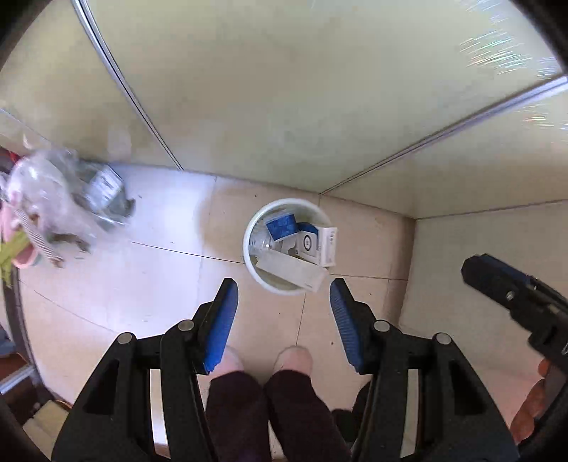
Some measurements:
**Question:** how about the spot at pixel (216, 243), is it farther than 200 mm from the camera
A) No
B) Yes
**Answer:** B

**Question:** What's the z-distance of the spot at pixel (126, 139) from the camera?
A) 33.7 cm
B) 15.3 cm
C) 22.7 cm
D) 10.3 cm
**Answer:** A

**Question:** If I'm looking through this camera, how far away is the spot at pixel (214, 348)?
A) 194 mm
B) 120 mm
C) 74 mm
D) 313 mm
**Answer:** C

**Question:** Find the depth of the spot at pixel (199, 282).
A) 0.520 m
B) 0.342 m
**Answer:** A

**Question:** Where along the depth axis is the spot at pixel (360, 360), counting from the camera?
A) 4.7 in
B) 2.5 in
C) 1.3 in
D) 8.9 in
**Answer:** B

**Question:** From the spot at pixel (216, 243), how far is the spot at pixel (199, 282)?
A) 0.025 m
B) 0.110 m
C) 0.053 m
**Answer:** B

